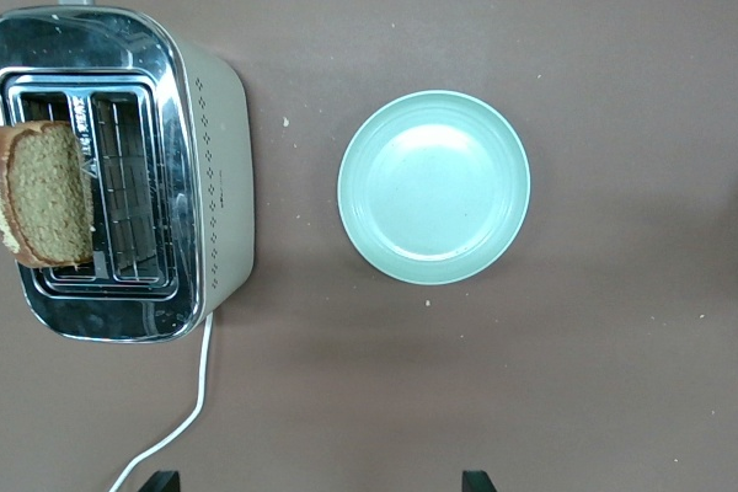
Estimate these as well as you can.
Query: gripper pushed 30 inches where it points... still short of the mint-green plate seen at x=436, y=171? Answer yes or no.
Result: No.
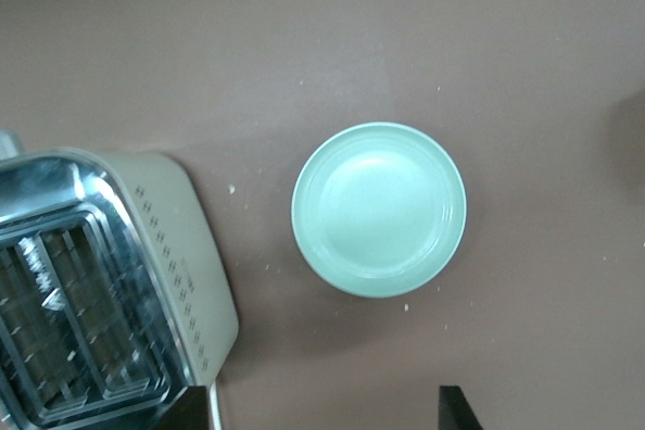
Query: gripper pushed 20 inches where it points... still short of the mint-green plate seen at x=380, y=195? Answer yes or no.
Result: No.
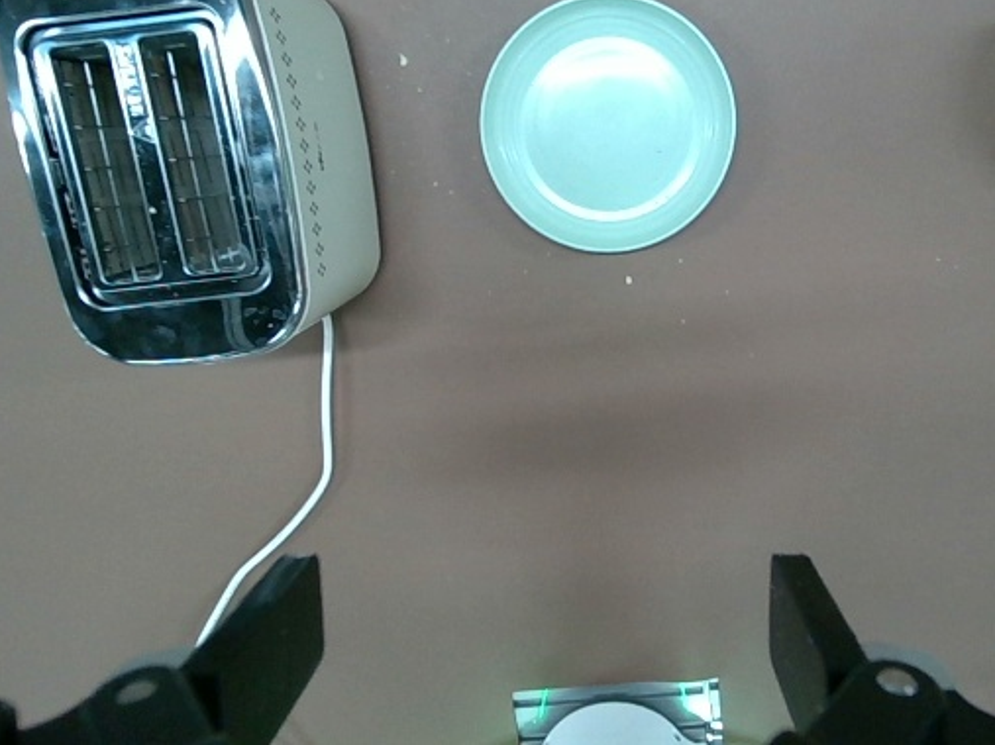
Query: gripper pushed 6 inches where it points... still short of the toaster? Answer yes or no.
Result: Yes.
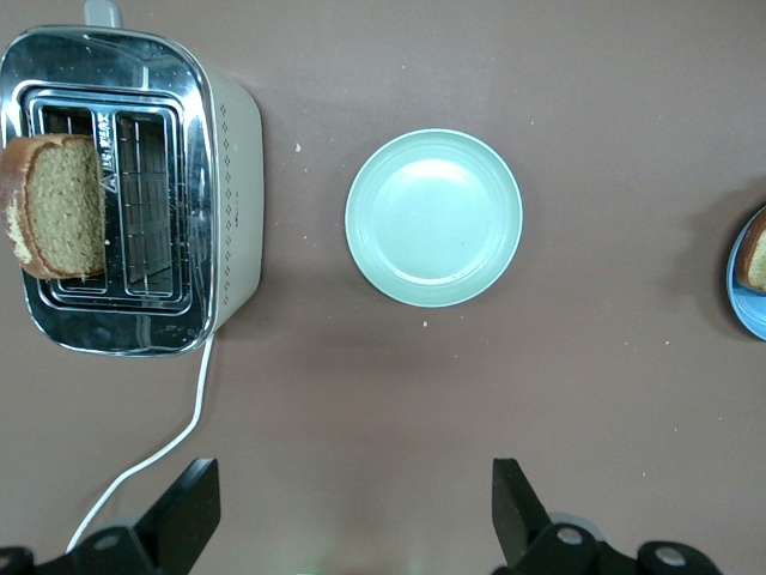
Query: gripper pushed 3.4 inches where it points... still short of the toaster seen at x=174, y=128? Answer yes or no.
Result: Yes.
